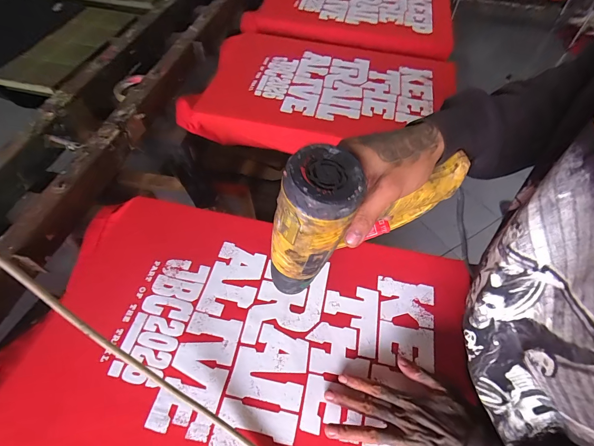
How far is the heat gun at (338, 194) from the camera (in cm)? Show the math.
Endpoints: (271, 279), (465, 155)
Physical span ~ 24.0 cm
Span in the image = sqrt((465 - 271)**2 + (279 - 155)**2) = 230 px
Focal length ~ 320 px
Distance = focal length * physical span / span in the image = 320 * 24.0 / 230 = 33.4 cm
